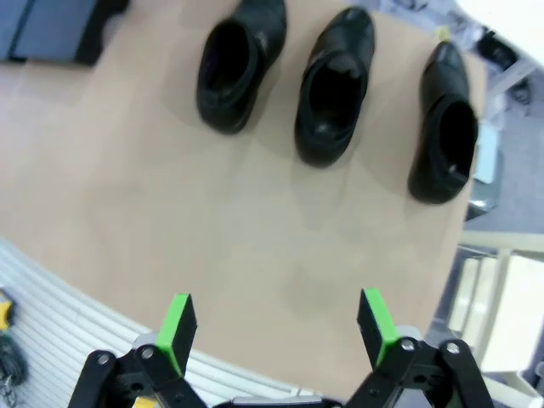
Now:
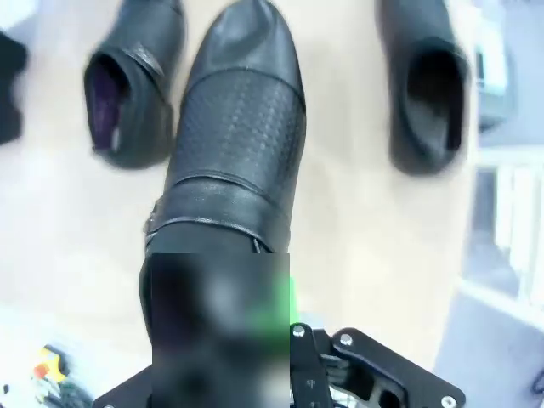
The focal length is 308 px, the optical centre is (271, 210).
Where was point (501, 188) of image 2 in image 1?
[466, 276]
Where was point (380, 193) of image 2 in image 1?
[396, 209]
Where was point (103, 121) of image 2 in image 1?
[210, 73]
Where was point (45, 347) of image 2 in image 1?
[1, 288]
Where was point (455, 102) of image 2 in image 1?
[469, 149]
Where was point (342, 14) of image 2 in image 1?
[400, 75]
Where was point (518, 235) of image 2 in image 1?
[476, 315]
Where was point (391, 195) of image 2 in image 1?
[404, 213]
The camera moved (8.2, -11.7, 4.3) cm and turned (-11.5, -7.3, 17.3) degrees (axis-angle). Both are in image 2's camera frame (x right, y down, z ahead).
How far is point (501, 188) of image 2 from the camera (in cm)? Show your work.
In image 1: (466, 276)
Lens distortion: too large to triangulate
Depth ≈ 91.1 cm
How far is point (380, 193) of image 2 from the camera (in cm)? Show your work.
In image 1: (396, 209)
Lens distortion: too large to triangulate
Depth ≈ 31.8 cm
